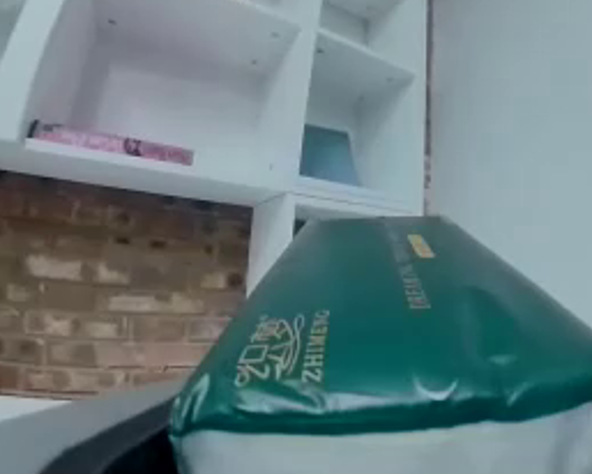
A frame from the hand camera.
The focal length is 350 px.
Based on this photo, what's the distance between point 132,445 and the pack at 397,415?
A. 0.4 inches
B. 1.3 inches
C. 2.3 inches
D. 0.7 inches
C.
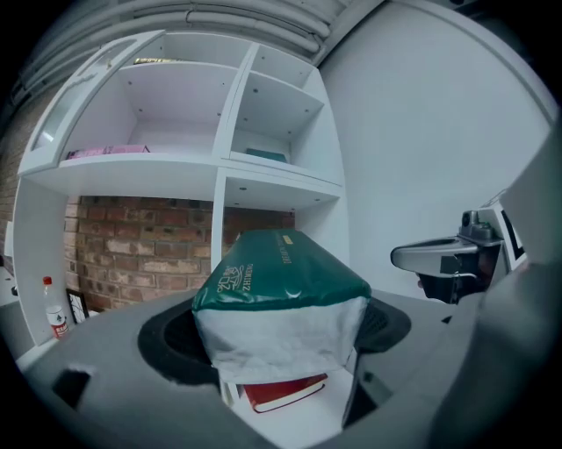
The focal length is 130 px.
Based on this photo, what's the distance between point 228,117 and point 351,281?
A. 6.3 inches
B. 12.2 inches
B.
